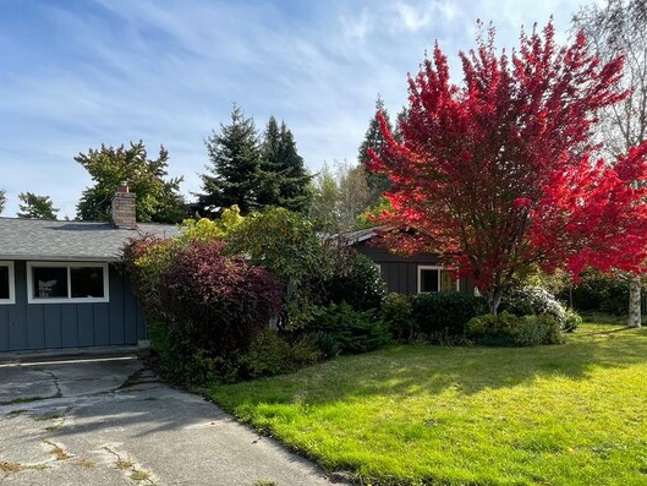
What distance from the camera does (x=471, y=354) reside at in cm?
936

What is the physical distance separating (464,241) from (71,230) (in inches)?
396

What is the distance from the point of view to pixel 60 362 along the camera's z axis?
31.6ft

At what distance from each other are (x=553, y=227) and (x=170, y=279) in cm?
788

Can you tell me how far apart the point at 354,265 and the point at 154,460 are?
26.1 feet

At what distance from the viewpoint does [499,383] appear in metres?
6.82

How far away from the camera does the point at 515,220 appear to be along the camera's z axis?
1143 centimetres

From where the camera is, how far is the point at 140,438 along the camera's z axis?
4.65 metres

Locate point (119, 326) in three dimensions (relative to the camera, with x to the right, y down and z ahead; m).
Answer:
(-5.11, 2.09, 11.68)

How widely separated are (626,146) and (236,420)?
58.5 ft

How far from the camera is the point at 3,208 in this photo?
28.3 m

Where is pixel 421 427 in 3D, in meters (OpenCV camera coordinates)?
(0.95, 1.85, 4.83)

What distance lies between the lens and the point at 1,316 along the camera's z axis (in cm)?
1040

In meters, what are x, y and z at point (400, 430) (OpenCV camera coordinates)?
(0.74, 1.86, 4.76)

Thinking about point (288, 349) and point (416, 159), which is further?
point (416, 159)

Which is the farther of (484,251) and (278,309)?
(484,251)

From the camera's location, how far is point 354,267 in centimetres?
1158

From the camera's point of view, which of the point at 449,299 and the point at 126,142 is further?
the point at 126,142

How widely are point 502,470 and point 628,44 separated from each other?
18539 millimetres

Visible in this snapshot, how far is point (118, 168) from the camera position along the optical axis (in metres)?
27.3

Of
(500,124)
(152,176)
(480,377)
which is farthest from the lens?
(152,176)

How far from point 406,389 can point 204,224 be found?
5.14 meters

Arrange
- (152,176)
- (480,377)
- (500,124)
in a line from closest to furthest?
1. (480,377)
2. (500,124)
3. (152,176)
